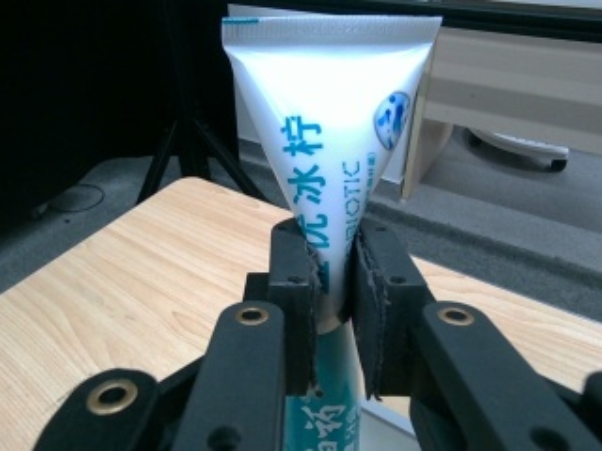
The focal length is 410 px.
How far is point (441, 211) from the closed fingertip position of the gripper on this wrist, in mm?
1457

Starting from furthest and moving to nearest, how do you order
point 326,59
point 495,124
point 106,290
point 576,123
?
point 495,124 > point 576,123 > point 106,290 > point 326,59

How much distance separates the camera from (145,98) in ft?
5.334

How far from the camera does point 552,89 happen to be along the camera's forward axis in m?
1.114

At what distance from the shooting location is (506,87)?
3.836 feet

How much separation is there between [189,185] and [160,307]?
207mm

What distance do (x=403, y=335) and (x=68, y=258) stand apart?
440mm

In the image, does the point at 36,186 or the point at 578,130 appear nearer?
the point at 578,130

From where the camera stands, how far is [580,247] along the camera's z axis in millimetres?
1322

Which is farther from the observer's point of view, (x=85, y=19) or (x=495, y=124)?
(x=85, y=19)

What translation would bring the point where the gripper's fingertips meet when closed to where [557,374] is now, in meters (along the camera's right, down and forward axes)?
(0.191, 0.109, 0.205)

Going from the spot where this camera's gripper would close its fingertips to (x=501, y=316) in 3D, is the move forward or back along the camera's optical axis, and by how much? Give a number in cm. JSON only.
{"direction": "forward", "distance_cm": 24.8}

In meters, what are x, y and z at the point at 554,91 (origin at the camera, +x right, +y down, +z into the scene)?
(0.686, -0.365, 1.114)

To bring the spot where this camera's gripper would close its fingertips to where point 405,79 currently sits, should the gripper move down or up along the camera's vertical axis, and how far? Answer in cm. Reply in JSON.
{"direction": "up", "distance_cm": 3.6}

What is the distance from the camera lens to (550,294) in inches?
46.58

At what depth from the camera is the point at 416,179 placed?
1.581m

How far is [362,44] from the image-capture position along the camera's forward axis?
81mm

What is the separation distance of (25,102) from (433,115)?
4.264ft

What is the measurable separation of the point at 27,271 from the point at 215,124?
0.811m

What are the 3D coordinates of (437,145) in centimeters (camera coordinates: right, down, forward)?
(57.1, -33.5, 172.1)

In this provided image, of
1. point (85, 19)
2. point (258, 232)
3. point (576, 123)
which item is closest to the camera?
point (258, 232)

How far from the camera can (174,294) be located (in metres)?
0.387

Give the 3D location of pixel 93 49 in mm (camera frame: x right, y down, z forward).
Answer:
(-713, -604, 1379)

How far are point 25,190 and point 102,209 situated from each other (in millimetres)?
267

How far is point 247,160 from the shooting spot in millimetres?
1780

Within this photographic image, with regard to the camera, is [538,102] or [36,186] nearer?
[538,102]

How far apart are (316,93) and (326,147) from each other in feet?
0.036
